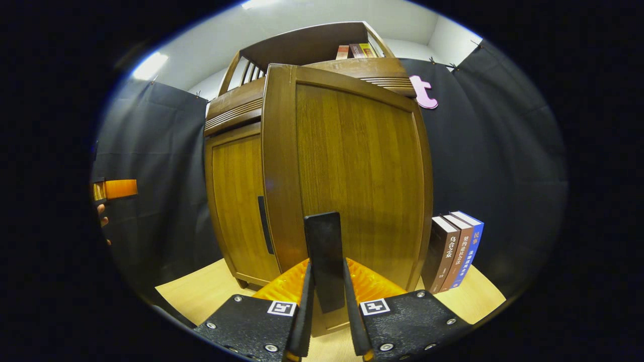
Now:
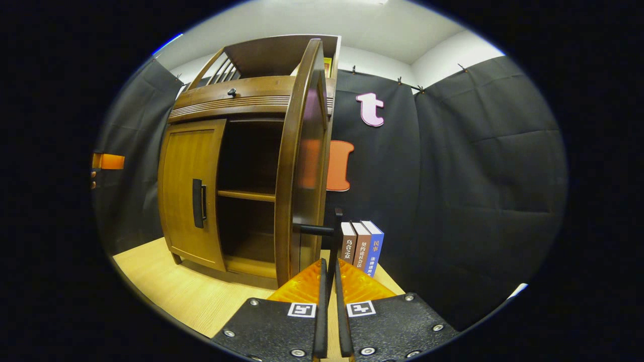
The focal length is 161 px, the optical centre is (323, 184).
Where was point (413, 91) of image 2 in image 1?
[449, 69]
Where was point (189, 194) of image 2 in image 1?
[254, 214]
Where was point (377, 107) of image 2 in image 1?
[426, 89]
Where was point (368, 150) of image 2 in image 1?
[433, 134]
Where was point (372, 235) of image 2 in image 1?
[473, 227]
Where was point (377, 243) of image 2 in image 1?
[477, 235]
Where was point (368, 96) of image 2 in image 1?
[413, 79]
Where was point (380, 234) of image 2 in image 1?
[480, 224]
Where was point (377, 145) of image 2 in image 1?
[440, 127]
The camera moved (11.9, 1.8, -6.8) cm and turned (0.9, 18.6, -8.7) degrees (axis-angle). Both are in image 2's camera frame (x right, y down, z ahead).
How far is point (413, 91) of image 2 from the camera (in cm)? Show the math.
Same point in image 1: (449, 69)
Lens distortion: too large to triangulate
Depth by eye ≈ 96.0 cm
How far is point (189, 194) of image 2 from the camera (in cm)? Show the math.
Same point in image 1: (254, 214)
Lens distortion: too large to triangulate
Depth by eye ≈ 34.9 cm
